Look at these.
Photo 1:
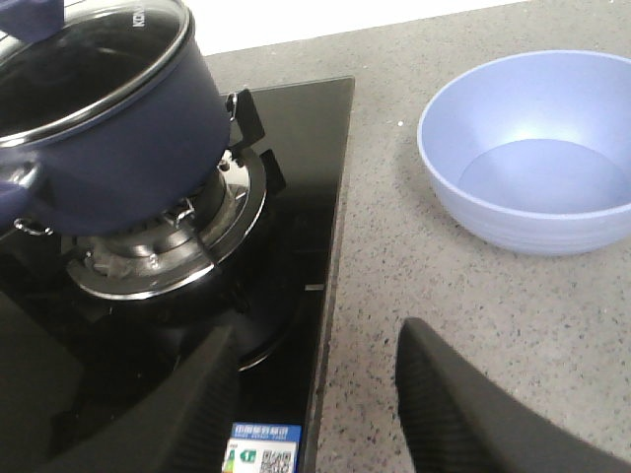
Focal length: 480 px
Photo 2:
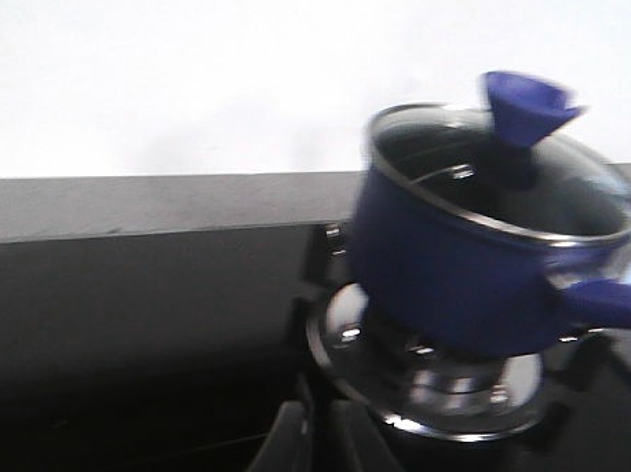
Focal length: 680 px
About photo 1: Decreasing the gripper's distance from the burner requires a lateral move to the left.
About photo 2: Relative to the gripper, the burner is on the right.
